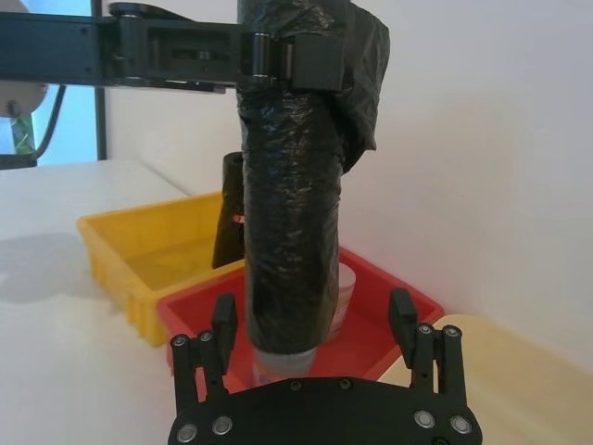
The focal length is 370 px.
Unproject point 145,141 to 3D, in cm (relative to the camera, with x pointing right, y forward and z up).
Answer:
(-32.0, 76.2, 17.0)

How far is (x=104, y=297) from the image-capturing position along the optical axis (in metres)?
0.403

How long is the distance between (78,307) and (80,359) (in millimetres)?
72

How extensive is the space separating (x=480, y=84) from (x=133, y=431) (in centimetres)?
42.2

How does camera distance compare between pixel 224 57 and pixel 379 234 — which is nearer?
pixel 224 57

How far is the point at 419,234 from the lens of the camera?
1.335 ft

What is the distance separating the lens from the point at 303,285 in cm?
16.8

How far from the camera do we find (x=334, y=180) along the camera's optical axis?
0.517 feet

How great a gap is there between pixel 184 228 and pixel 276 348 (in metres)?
0.375

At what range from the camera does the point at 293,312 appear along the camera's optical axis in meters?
0.172

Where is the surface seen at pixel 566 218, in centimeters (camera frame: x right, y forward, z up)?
(23.4, 31.4, 0.3)

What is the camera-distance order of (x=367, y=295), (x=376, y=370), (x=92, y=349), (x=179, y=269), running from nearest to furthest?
(x=376, y=370)
(x=92, y=349)
(x=367, y=295)
(x=179, y=269)

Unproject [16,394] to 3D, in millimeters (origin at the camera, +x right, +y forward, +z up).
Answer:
(-233, 299, -143)

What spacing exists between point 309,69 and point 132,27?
60 millimetres

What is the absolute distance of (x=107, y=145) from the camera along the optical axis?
0.883 meters

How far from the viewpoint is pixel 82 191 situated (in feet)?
2.015

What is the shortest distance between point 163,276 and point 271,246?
34.0 cm

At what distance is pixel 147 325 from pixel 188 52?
0.294 metres

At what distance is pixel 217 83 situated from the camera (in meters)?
0.132

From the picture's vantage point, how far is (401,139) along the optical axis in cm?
39.7

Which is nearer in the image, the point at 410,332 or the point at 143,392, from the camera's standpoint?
the point at 410,332

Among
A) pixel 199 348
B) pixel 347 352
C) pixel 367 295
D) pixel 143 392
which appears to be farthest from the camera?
pixel 367 295

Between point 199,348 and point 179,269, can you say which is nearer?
point 199,348
